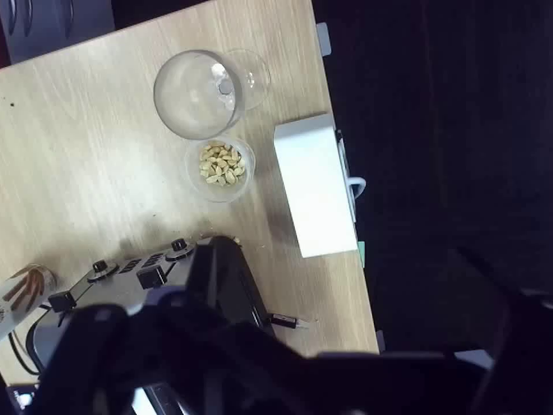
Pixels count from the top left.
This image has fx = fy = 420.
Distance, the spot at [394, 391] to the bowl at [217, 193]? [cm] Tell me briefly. Just about 55.6 centimeters.
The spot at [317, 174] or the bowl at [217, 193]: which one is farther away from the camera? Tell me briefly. The bowl at [217, 193] is further away.
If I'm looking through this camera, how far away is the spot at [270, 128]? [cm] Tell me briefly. Approximately 58.5 centimeters.
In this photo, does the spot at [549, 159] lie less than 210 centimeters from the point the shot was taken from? yes
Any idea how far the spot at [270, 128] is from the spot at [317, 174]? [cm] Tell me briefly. ~9.9 centimeters
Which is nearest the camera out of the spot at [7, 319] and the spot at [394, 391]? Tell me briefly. The spot at [394, 391] is in front.
